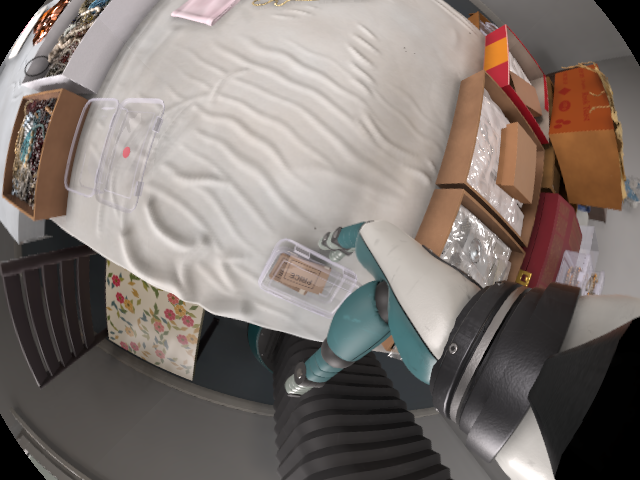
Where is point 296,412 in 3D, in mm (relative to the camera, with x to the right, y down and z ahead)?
(-55, 407, 405)

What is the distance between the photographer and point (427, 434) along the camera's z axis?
1206 millimetres

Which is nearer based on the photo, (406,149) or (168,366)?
(406,149)

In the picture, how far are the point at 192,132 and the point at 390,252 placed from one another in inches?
10.17

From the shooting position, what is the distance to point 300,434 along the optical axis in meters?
0.345

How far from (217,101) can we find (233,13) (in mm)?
169

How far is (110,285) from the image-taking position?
476 millimetres

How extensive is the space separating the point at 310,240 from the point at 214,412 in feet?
4.690

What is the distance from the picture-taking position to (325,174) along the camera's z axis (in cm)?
25.2

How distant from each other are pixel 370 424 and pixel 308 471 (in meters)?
0.183

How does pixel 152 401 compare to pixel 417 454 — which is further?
pixel 152 401

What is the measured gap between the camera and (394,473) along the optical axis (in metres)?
0.228

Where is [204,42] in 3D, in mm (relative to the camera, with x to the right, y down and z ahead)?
(-161, -276, 187)

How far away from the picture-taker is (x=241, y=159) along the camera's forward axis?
232 millimetres

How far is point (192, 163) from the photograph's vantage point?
0.222m

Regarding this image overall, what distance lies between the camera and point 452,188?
26.1cm

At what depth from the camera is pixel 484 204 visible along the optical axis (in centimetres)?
24.4

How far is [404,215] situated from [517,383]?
0.272m

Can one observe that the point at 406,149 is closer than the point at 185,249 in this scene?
No

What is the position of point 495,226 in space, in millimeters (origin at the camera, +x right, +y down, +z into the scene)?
(268, -21, 260)

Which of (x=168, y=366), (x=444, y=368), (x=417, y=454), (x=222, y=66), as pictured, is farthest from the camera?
(x=168, y=366)

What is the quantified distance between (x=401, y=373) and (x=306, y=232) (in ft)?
5.271

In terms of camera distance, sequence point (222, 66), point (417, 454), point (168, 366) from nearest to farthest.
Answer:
point (222, 66) < point (417, 454) < point (168, 366)
